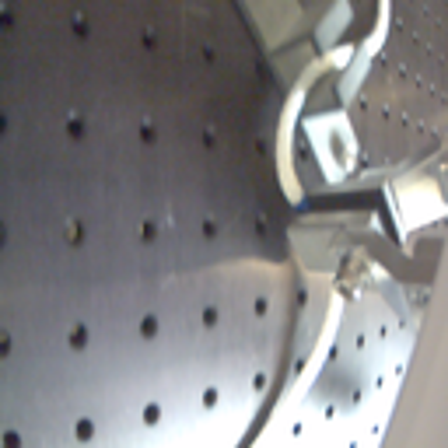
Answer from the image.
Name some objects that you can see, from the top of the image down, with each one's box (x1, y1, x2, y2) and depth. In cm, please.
white cable: [276, 0, 392, 206], 14.6 cm
silver metal bracket: [301, 46, 371, 186], 16.8 cm

